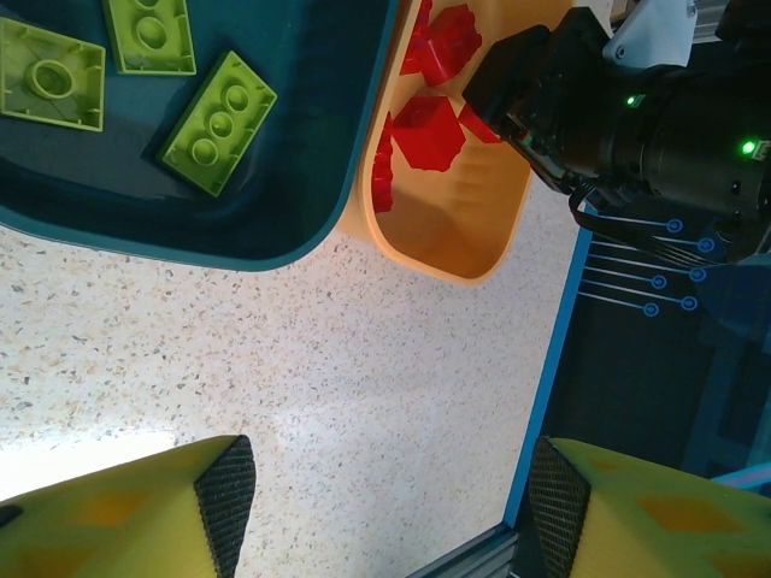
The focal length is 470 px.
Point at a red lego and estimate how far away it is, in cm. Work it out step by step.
Location: (429, 135)
Edge pixels: (412, 98), (445, 172)
Span in pixels = √((445 − 412)² + (172 − 98)²) = 81 px
Physical span ≈ 5.5 cm
Distance from the camera = focal length × physical span ÷ span in pixels = 470 × 5.5 ÷ 81 = 31.9 cm
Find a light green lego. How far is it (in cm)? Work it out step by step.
Location: (151, 35)
Edge pixels: (111, 37), (190, 37)
Span in pixels = 190 − 111 = 79 px
Physical span ≈ 3.2 cm
Distance from the camera = focal length × physical span ÷ span in pixels = 470 × 3.2 ÷ 79 = 19.0 cm
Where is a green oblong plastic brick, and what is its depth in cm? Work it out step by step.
Location: (205, 149)
Edge pixels: (186, 177), (253, 73)
Span in pixels = √((253 − 186)² + (177 − 73)²) = 124 px
Physical span ≈ 6.3 cm
Distance from the camera = focal length × physical span ÷ span in pixels = 470 × 6.3 ÷ 124 = 23.9 cm
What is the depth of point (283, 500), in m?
0.336
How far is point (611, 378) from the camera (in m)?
0.623
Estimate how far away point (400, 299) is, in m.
0.379
